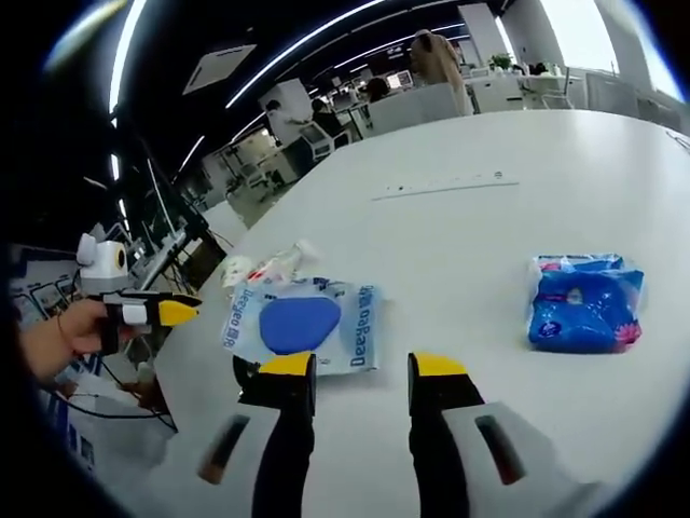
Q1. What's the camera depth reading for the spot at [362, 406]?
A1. 7 inches.

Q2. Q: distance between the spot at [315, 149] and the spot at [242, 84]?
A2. It's about 117 inches.

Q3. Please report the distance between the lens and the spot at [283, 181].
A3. The spot at [283, 181] sits about 174 inches away.

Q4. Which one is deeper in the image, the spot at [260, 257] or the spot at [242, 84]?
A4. The farther one is the spot at [242, 84].

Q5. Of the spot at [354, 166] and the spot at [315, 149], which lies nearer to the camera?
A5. The spot at [354, 166] is in front.

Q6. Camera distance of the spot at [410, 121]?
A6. 37 inches from the camera.

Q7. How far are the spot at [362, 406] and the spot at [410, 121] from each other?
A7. Roughly 44 inches.

